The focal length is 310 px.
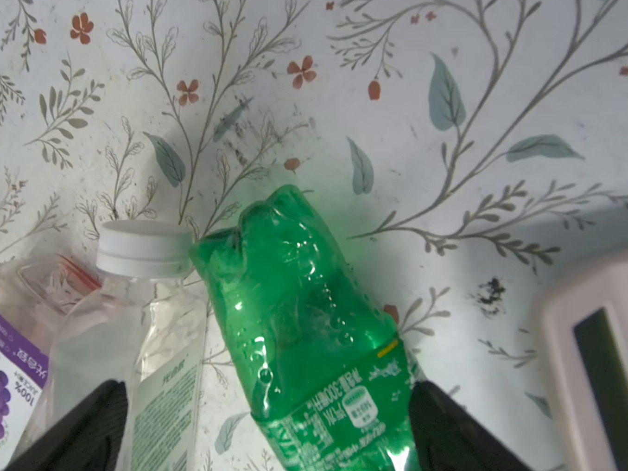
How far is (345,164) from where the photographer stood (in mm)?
154

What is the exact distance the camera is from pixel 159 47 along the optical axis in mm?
157

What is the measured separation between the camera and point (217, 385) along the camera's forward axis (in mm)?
173

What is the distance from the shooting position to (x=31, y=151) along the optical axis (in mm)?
172

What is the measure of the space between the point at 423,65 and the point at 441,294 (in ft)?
0.321

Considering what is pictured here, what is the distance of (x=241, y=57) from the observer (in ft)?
0.502

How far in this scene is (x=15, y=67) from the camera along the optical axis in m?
0.167

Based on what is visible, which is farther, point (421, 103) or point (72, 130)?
point (72, 130)

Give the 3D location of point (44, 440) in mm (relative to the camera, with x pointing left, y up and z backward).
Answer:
(60, -43, -64)

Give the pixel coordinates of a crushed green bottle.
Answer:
(312,334)

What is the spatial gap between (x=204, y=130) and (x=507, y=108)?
0.142 meters

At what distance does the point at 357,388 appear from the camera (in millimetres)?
119

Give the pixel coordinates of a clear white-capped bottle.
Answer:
(149, 315)

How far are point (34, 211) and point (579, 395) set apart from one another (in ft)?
0.904

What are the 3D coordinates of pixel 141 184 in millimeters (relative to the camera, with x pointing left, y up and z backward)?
(100, 28, -166)

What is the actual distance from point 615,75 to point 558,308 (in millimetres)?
95

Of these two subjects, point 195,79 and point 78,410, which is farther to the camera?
point 195,79

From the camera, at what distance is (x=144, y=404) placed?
0.123 m

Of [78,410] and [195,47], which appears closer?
[78,410]
